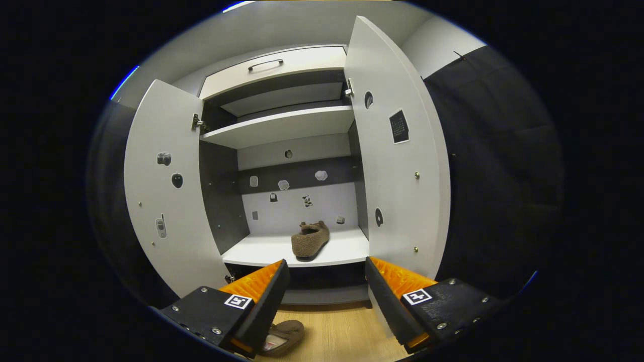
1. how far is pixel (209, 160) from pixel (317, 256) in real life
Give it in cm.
50.7 centimeters
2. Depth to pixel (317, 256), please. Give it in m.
0.446 meters
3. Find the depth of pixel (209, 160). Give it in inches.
17.5 inches
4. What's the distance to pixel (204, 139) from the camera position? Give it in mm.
404 millimeters
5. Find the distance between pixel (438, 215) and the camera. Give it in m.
0.118 meters
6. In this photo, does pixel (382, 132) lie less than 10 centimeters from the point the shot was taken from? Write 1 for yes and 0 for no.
0
